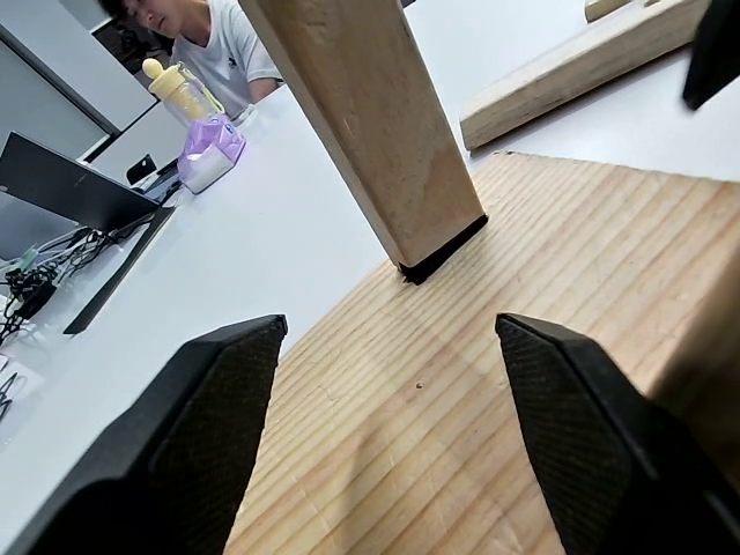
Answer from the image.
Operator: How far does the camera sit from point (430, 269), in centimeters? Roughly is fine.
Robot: 16 cm
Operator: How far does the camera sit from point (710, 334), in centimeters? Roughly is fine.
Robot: 7 cm
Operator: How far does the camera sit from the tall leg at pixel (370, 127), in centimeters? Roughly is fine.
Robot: 13 cm
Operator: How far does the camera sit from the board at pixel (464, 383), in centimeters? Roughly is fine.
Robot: 12 cm
